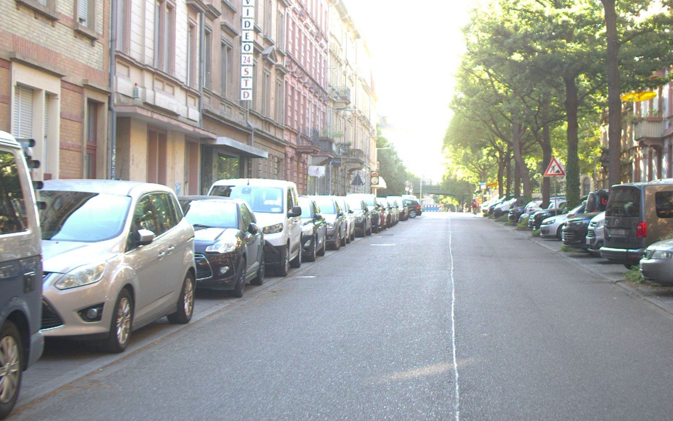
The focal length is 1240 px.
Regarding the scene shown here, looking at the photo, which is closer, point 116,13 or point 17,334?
point 17,334

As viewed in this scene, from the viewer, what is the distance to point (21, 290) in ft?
28.0

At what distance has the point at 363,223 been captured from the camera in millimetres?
39586

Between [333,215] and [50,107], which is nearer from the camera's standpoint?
[50,107]

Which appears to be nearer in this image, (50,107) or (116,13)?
(50,107)

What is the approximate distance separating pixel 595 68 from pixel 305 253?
22094 millimetres

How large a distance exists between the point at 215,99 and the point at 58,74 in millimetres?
16870

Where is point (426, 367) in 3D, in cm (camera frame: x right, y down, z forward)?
(81, 140, 1118)

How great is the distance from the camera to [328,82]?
77.6 meters

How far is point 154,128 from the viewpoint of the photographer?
34.5 m

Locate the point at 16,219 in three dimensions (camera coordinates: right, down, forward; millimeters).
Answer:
(-2162, 60, 8360)

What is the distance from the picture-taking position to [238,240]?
18013 mm

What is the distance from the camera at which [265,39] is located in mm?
53564

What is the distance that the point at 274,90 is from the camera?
56343 millimetres

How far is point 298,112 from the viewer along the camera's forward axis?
211ft

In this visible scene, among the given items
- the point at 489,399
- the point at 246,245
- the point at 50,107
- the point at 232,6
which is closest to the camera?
the point at 489,399

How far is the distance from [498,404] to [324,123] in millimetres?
68675

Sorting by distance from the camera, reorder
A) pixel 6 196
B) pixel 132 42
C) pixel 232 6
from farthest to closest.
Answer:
pixel 232 6, pixel 132 42, pixel 6 196

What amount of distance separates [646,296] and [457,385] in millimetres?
10301

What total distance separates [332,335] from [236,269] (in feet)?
14.1

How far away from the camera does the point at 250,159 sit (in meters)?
50.3

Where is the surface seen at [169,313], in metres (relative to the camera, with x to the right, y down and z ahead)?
(-1.82, 1.12, 13.49)

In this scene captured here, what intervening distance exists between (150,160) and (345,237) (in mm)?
5753
